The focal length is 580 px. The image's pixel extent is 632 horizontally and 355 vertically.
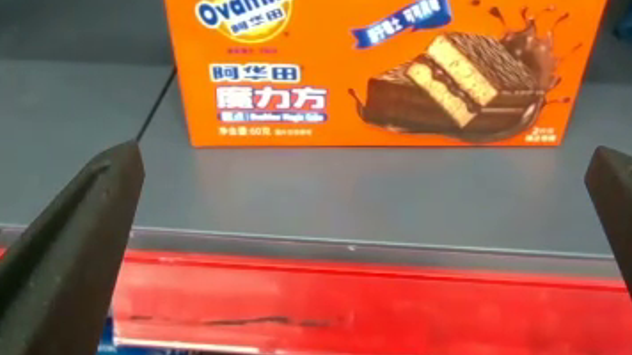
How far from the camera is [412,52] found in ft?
0.839

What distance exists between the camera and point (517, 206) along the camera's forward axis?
255mm

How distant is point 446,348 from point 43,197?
18.5 centimetres

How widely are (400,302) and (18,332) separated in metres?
0.179

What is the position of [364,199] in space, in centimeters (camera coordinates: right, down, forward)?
(2.2, 1.0, 25.7)

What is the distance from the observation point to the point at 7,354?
2.75 inches

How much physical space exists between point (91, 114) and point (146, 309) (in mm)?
117

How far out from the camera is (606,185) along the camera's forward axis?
0.116 m

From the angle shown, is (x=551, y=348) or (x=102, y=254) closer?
(x=102, y=254)

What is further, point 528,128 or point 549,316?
point 528,128

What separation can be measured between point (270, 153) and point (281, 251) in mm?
62

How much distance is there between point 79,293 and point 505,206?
0.671 ft

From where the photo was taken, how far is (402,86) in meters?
0.266

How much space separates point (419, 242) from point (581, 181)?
0.092 meters

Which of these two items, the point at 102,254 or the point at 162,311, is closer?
the point at 102,254

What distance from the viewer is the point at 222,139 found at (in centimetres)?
28.1

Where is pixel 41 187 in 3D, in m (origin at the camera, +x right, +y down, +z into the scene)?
(-0.122, 0.004, 0.261)

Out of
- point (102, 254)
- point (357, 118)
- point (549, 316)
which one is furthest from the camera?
point (357, 118)

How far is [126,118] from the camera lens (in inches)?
11.97

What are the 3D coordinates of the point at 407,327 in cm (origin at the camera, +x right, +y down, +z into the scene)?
(3.8, 6.2, 23.9)

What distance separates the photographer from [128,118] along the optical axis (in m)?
0.304

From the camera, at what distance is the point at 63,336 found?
8.3cm

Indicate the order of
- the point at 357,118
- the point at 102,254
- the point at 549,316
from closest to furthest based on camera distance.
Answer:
the point at 102,254 → the point at 549,316 → the point at 357,118
